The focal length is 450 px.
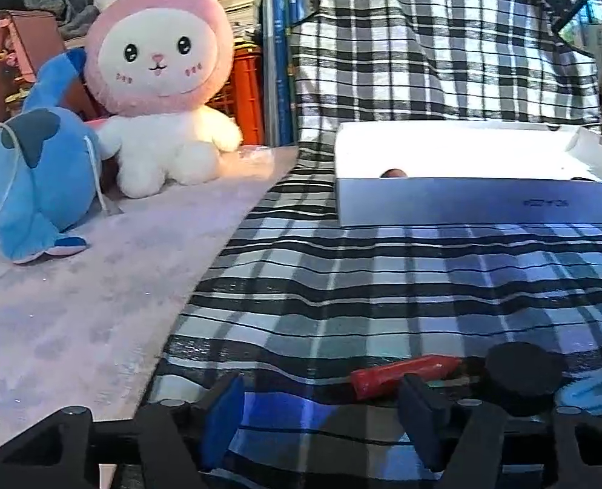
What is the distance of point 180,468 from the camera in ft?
0.226

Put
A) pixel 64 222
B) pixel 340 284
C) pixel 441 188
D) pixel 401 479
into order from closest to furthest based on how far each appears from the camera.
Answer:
pixel 401 479 → pixel 340 284 → pixel 441 188 → pixel 64 222

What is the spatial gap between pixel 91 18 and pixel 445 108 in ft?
1.834

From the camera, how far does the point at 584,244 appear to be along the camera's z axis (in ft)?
0.836

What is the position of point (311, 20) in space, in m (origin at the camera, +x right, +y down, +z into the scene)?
(0.010, -0.274, 0.506)

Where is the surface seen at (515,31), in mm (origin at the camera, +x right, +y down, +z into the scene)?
(272, -280, 491)

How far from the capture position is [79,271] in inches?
11.77

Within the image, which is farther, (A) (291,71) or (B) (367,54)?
(A) (291,71)

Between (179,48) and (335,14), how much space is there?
205mm

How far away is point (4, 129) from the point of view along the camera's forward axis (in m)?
0.341

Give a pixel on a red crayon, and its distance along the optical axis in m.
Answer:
(381, 379), 0.168 m

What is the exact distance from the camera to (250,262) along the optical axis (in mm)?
269

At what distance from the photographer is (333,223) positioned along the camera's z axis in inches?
12.87

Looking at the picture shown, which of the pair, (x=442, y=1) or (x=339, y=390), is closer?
(x=339, y=390)

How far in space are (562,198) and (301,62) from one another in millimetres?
340

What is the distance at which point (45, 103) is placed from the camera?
1.336ft

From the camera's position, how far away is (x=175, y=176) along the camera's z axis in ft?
1.580

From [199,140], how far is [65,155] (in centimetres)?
16.3
